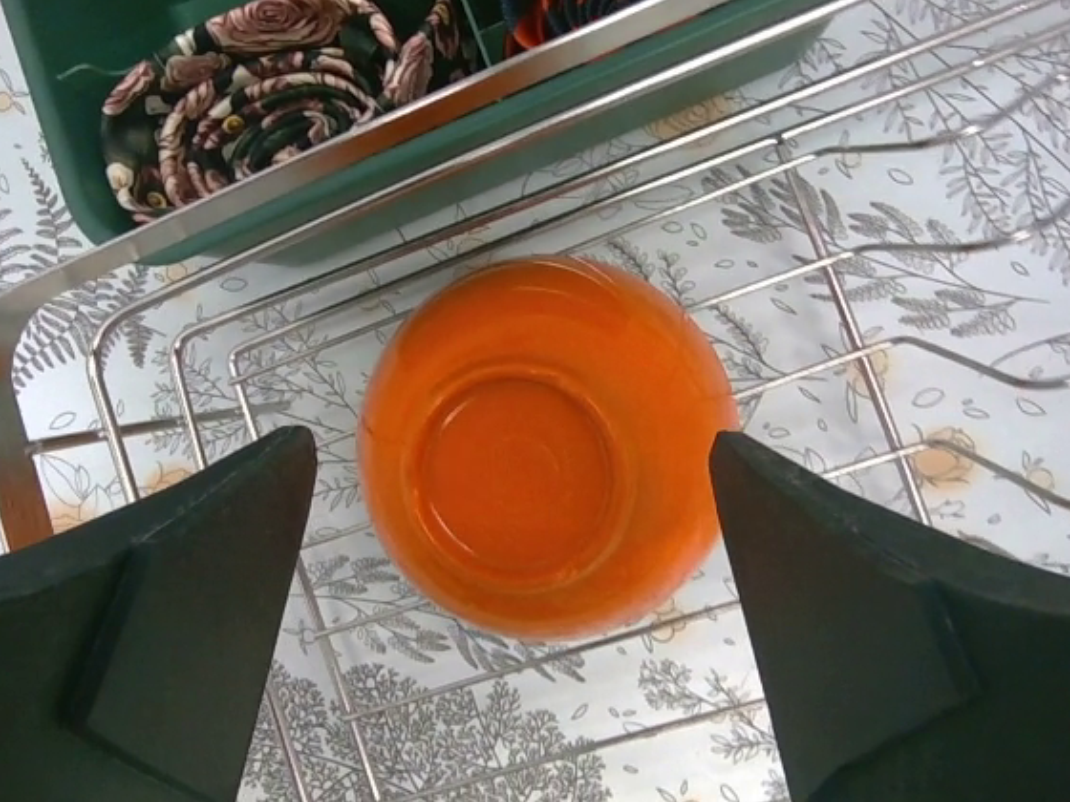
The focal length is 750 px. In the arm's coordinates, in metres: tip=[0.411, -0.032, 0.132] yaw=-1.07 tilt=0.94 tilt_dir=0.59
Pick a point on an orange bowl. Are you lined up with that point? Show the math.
Orange bowl: at (543, 466)
Where the gripper would land if lowered straight down: (527, 441)
Error right in the image ~ 0.004 m
Error up in the image ~ -0.006 m
Image right, in the arm's axes = (cos(yaw), sin(yaw)) = (cos(-1.07), sin(-1.07)) = (0.480, -0.877)
Image up, in the arm's axes = (-sin(yaw), cos(yaw)) = (0.877, 0.480)
Move = error right * image right + error up * image up = 0.004 * (0.480, -0.877) + (-0.006) * (0.877, 0.480) = (-0.003, -0.006) m
New position = tip + move = (0.411, -0.032) + (-0.003, -0.006) = (0.408, -0.038) m
Distance to move = sqrt((-0.003)**2 + (-0.006)**2) = 0.007 m
Lined up (within 0.02 m)? 0.007 < 0.02, so yes
